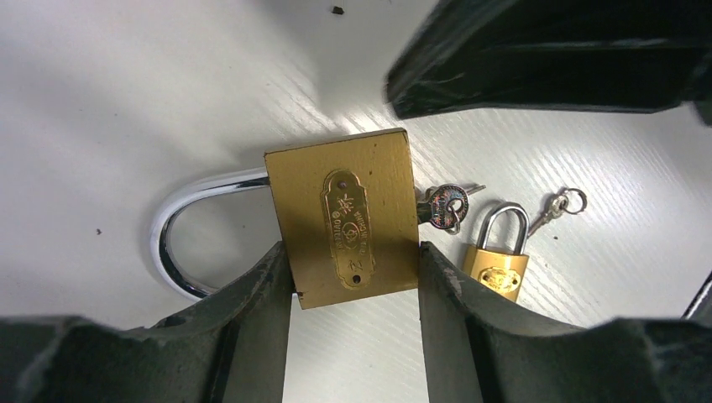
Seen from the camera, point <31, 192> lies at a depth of 0.12m.
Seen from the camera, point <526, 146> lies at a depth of 0.19m.
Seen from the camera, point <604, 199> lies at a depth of 0.23m.
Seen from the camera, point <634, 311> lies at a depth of 0.26m.
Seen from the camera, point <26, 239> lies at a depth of 0.12m.
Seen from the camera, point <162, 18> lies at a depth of 0.12m.
